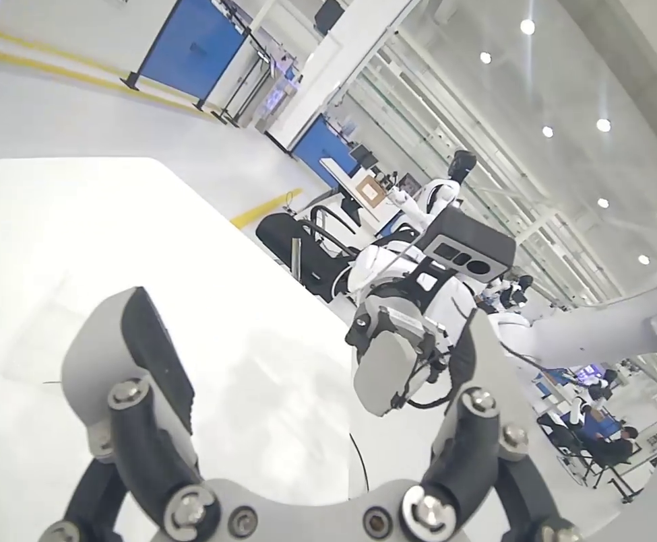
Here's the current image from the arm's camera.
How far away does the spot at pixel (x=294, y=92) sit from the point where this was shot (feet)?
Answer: 16.4 ft
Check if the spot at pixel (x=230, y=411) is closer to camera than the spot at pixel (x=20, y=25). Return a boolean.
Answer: true
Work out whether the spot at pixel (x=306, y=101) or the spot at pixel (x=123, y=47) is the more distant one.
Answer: the spot at pixel (x=306, y=101)
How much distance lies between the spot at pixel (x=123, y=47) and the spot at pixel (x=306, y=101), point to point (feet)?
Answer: 9.2 ft
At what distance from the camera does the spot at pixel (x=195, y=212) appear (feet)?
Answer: 2.1 ft
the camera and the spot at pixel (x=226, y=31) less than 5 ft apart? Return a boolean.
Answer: false
